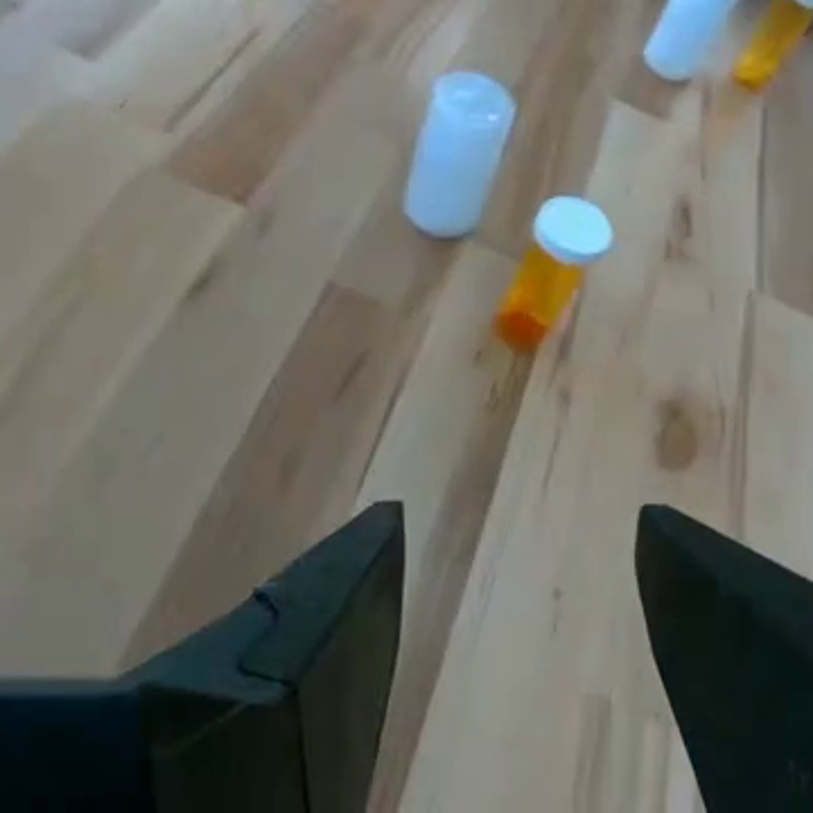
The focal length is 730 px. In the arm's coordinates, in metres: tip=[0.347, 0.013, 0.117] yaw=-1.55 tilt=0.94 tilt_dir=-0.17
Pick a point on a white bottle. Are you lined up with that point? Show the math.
White bottle: pixel (457, 154)
Where the gripper would land if lowered straight down: (393, 709)
Gap right in the picture ≈ 0.006 m
Gap up in the picture ≈ 0.192 m
Picture right, in the arm's axes = (cos(yaw), sin(yaw)) = (cos(-1.55), sin(-1.55)) = (0.021, -1.000)
Picture up, in the arm's axes = (-sin(yaw), cos(yaw)) = (1.000, 0.021)
Move = gap right × picture right + gap up × picture up = 0.006 × (0.021, -1.000) + 0.192 × (1.000, 0.021) = (0.192, -0.002) m
New position = tip + move = (0.347, 0.013) + (0.192, -0.002) = (0.539, 0.011) m
Distance to move = √(0.192² + (-0.002)²) = 0.192 m
Lined up (within 0.02 m)? 0.192 ≥ 0.02, so no
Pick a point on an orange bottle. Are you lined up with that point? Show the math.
Orange bottle: pixel (552, 269)
Where the gripper would land if lowered straight down: (393, 709)
Gap right in the picture ≈ 0.041 m
Gap up in the picture ≈ 0.139 m
Picture right, in the arm's axes = (cos(yaw), sin(yaw)) = (cos(-1.55), sin(-1.55)) = (0.021, -1.000)
Picture up, in the arm's axes = (-sin(yaw), cos(yaw)) = (1.000, 0.021)
Move = gap right × picture right + gap up × picture up = 0.041 × (0.021, -1.000) + 0.139 × (1.000, 0.021) = (0.140, -0.038) m
New position = tip + move = (0.347, 0.013) + (0.140, -0.038) = (0.487, -0.025) m
Distance to move = √(0.140² + (-0.038)²) = 0.145 m
Lined up (within 0.02 m)? 0.145 ≥ 0.02, so no
